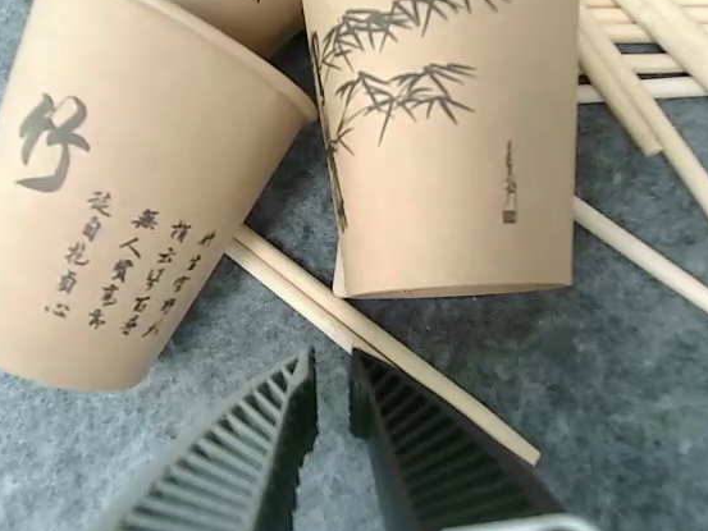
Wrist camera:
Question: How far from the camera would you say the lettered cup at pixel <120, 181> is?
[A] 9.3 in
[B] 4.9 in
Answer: [B]

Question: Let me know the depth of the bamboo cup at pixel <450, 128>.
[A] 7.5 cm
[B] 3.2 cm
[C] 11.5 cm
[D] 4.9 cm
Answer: [C]

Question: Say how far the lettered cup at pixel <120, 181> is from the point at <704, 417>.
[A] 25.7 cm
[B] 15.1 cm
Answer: [B]

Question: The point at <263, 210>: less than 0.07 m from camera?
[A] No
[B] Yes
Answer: [A]

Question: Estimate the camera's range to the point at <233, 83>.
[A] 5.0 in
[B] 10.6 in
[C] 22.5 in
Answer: [A]

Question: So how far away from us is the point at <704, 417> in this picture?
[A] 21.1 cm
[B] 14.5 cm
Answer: [B]

